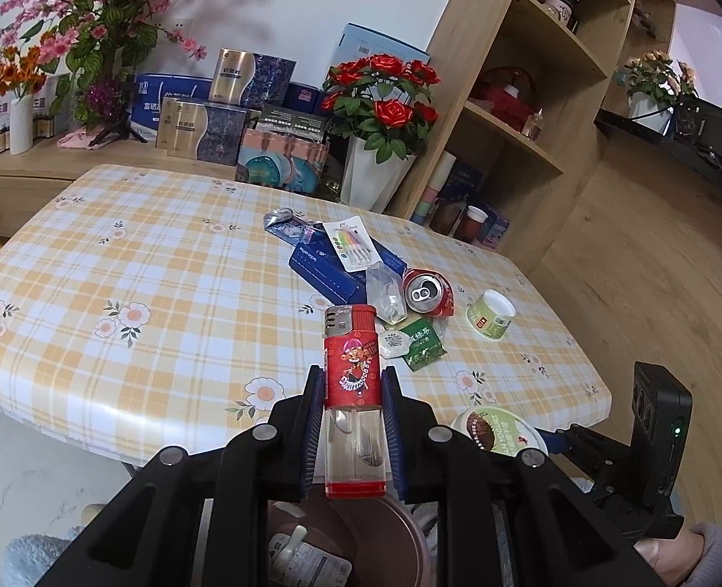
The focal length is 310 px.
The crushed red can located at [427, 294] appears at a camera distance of 42 cm.
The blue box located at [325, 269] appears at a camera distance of 42 cm.
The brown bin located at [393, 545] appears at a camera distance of 37 cm.
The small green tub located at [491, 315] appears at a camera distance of 49 cm.
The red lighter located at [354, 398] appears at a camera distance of 12 cm.
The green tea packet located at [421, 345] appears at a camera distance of 39 cm.
